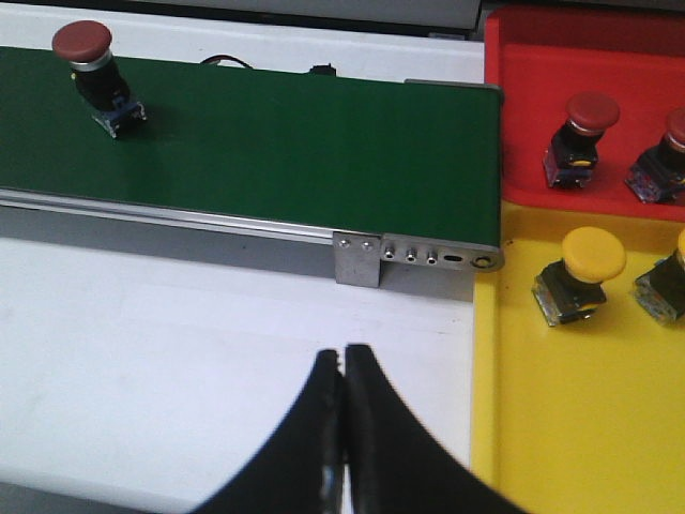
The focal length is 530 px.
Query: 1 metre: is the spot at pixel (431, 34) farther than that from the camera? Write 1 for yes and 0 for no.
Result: 0
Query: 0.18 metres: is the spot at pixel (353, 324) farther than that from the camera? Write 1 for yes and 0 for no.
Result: 1
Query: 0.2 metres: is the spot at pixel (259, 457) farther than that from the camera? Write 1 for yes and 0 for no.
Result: 0
